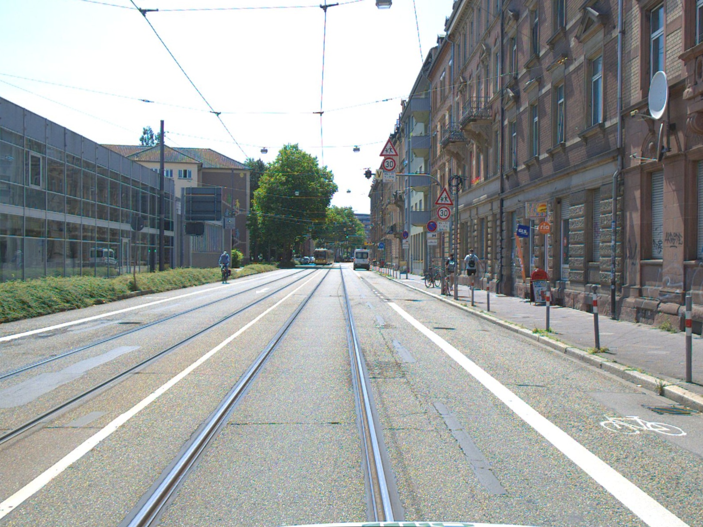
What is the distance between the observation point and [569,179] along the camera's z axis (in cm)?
2153

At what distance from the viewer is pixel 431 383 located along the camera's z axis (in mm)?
8618

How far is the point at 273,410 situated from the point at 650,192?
12.3 meters

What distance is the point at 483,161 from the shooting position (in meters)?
34.3

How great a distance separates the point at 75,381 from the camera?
8.45 m

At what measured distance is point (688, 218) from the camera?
1418cm

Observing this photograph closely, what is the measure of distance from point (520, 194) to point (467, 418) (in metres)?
21.7

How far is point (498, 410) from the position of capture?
285 inches

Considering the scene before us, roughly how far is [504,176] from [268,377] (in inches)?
901

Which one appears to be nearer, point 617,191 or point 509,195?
point 617,191

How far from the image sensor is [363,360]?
10.6 meters

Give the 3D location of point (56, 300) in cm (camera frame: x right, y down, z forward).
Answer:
(-817, 96, 2002)

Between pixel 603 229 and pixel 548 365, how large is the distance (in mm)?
9208

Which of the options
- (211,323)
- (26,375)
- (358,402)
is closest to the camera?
(358,402)

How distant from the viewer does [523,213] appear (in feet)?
87.9

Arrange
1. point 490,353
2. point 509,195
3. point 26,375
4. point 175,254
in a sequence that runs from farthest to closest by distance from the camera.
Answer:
point 175,254 > point 509,195 > point 490,353 > point 26,375

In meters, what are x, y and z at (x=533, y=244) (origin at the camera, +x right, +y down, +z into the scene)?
(6.88, -0.67, 26.64)

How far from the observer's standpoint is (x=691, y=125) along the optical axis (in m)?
12.3

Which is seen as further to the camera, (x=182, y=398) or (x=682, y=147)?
(x=682, y=147)

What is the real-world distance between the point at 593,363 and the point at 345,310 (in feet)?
34.1

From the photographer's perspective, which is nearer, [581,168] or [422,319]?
[422,319]

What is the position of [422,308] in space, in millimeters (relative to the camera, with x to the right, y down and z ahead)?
(2227, 1353, 22185)

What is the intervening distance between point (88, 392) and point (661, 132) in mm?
11980
